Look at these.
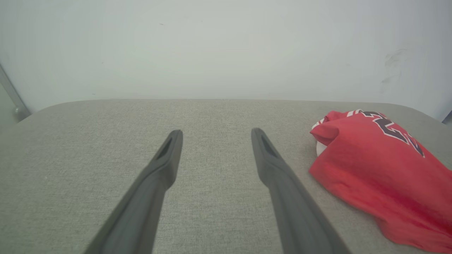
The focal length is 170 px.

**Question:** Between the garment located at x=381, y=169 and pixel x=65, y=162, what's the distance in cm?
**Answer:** 42.6 centimeters

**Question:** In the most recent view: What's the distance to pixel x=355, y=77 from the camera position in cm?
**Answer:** 65.9 centimeters

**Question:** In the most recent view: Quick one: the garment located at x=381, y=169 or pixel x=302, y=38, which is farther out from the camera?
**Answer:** Pixel x=302, y=38

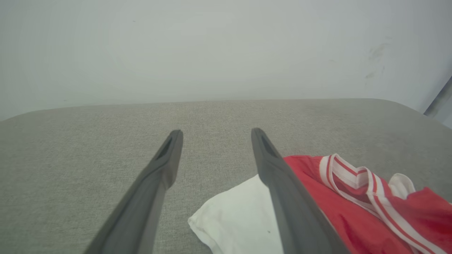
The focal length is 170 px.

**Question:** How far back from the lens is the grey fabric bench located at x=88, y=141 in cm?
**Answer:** 28.0 centimeters

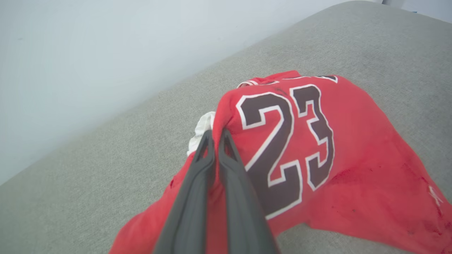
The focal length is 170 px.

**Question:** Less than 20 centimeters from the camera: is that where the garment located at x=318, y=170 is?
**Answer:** Yes

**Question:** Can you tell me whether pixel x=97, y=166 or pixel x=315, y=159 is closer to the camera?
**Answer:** Pixel x=315, y=159

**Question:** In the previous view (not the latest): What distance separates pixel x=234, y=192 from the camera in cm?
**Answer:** 21.3 centimeters

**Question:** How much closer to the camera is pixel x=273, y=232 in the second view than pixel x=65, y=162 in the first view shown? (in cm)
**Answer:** 8.4 centimeters

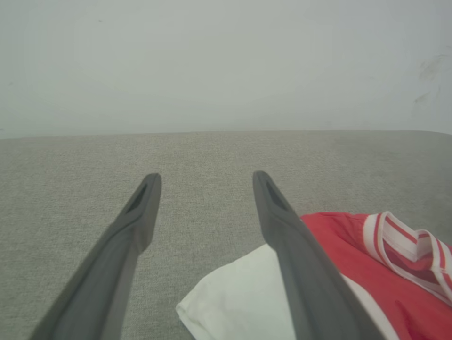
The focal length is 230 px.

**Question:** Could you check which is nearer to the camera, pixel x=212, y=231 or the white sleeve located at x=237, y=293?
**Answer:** The white sleeve located at x=237, y=293

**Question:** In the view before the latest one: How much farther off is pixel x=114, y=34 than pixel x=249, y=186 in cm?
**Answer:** 33.3 centimeters

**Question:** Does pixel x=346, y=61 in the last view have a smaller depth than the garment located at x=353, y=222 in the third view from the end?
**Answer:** No

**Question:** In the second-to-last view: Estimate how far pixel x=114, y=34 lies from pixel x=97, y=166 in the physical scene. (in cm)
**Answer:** 30.8 centimeters

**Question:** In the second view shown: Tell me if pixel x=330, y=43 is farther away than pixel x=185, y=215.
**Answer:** Yes

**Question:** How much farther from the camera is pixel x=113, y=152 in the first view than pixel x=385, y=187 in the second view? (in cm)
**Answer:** 9.7 centimeters

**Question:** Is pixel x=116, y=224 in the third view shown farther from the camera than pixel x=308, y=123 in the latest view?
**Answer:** No

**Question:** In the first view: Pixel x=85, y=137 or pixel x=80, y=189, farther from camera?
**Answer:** Pixel x=85, y=137

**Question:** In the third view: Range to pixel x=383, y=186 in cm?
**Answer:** 17.6 centimeters

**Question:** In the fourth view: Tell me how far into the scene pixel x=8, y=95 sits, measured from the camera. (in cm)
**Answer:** 47.0 centimeters

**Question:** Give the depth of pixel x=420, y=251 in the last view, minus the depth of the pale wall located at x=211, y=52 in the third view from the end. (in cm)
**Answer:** -34.3 centimeters

